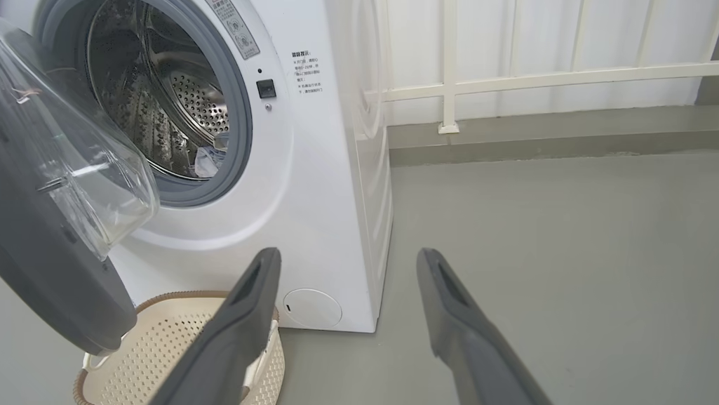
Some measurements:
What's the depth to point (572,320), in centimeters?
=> Depth: 60.8 cm.
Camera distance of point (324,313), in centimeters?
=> That's 59.7 cm.
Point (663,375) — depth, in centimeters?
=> Depth: 50.7 cm.
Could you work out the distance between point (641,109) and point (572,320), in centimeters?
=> approx 99.8 cm
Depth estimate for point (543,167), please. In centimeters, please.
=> Close to 110.8 cm.
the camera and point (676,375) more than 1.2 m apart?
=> No.
